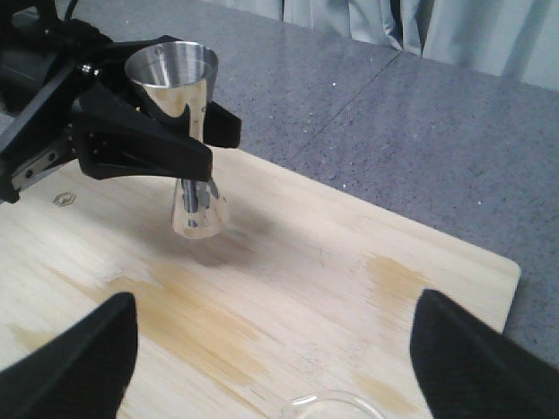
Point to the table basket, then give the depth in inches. No table basket in view, so I can't say.
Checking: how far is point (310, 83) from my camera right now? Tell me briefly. Roughly 21.6 in.
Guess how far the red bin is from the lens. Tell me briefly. I can't tell, because I don't see any red bin.
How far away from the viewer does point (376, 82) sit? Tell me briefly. About 21.8 in.
